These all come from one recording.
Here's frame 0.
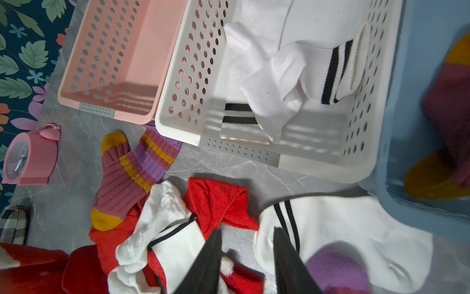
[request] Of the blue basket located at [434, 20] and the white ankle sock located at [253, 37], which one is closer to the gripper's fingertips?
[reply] white ankle sock
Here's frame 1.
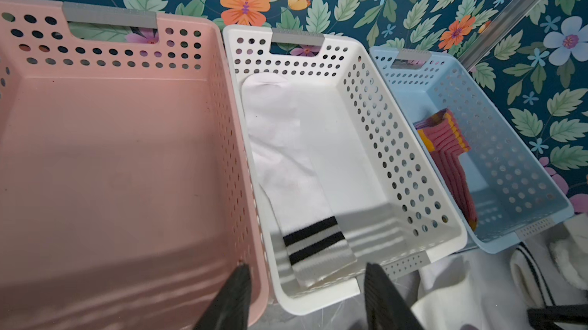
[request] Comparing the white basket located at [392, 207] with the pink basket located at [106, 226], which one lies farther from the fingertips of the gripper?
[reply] white basket
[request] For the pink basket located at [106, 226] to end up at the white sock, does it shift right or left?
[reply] right
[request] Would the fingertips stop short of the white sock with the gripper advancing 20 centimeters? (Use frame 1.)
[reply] No.
